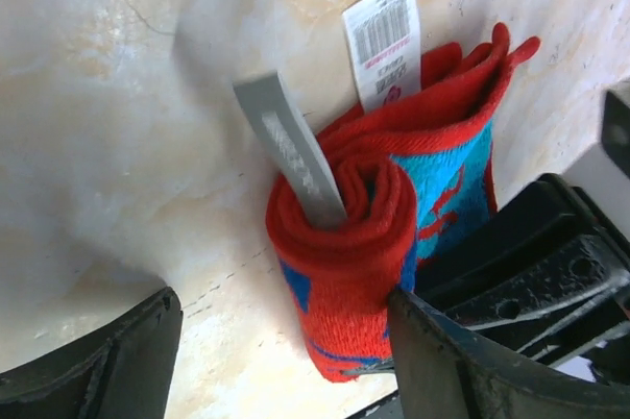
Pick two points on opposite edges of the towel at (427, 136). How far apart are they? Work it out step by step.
Real size: about 14.2 cm
Opposite edges: (299, 315), (506, 27)
Size in pixels = sqrt((506 - 299)^2 + (315 - 27)^2) = 355 px
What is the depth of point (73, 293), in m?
0.13
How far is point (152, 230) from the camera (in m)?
0.13
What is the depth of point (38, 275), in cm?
11.7
